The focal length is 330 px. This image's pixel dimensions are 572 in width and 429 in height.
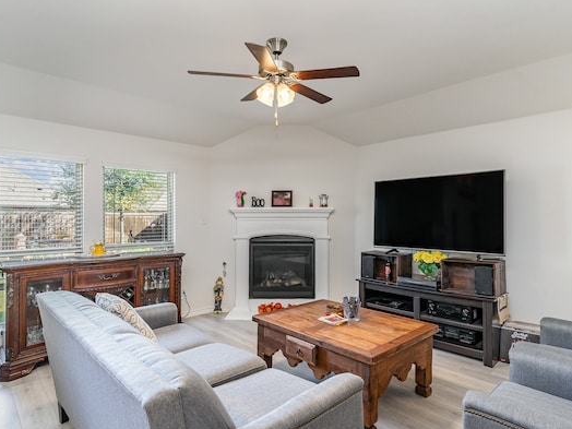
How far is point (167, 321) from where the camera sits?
2.95 metres

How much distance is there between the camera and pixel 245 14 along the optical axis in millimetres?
2253

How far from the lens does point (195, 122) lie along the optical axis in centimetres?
449

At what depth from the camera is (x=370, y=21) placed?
7.52ft

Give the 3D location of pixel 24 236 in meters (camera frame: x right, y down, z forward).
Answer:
(-2.77, 0.23, 3.67)

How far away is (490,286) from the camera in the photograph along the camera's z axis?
3.26 metres

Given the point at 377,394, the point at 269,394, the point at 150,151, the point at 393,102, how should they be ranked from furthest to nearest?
the point at 150,151 > the point at 393,102 > the point at 377,394 > the point at 269,394

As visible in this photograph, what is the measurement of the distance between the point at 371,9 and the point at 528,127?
2422mm

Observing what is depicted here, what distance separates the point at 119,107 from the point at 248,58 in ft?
6.02

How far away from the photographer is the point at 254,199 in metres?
5.05

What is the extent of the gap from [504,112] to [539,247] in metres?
1.47

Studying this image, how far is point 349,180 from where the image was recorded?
16.8ft

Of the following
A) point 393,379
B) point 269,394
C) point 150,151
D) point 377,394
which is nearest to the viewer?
point 269,394

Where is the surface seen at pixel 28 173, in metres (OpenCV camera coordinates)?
(-2.73, -0.45, 3.68)

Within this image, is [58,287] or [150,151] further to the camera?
[150,151]

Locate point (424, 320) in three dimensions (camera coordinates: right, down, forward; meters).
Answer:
(1.56, 1.19, 3.71)

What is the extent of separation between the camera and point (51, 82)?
10.7ft

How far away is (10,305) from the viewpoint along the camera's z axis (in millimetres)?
3120

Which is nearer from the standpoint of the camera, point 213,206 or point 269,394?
point 269,394

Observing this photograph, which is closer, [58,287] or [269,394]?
[269,394]

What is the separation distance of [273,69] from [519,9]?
1.65 m

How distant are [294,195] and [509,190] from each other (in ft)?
9.15

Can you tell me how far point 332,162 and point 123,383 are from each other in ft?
14.4
